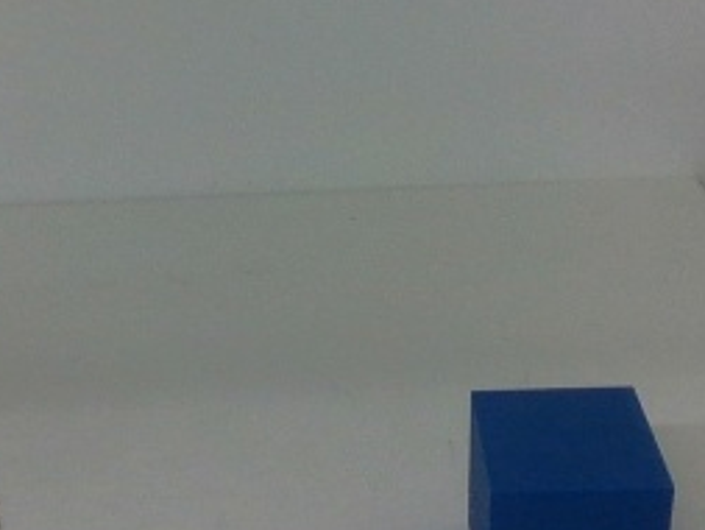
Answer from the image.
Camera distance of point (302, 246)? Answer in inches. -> 23.9
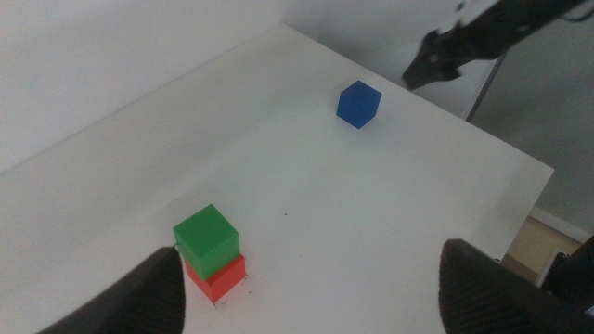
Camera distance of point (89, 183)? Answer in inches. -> 24.1
